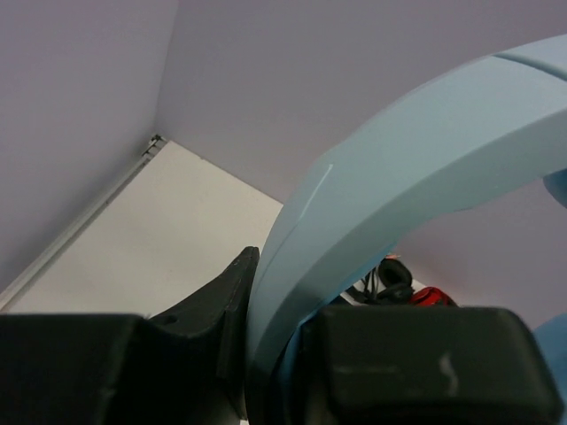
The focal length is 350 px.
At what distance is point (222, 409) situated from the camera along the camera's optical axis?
0.217 ft

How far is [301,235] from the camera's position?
0.235 feet

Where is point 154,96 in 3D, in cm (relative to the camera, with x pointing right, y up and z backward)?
(-28.4, 26.0, -74.3)

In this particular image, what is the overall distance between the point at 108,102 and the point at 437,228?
72.5 cm

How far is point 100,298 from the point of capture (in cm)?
60.3

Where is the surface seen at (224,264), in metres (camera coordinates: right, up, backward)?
(-0.131, -0.101, -0.739)

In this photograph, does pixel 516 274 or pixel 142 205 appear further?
pixel 516 274

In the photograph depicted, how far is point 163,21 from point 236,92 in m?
0.181

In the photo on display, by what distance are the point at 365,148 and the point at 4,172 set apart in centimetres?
53.3

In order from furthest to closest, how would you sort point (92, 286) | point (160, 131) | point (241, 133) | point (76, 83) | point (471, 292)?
point (471, 292) → point (160, 131) → point (241, 133) → point (92, 286) → point (76, 83)

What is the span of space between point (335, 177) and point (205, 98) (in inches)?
29.22

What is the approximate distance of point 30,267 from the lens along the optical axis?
589 mm

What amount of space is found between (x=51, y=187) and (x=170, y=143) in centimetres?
34.2

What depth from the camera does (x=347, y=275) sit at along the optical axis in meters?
0.066

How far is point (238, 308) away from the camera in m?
0.080

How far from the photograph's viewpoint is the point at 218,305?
0.079 m

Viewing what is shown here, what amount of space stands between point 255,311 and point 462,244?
848 mm

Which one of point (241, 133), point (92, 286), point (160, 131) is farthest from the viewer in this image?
point (160, 131)

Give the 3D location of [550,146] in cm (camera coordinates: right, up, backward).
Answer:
(3.9, 1.0, -5.0)

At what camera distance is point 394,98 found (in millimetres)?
626

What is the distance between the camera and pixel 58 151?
0.527m

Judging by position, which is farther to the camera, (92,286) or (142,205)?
(142,205)

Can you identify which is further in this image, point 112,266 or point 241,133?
point 241,133
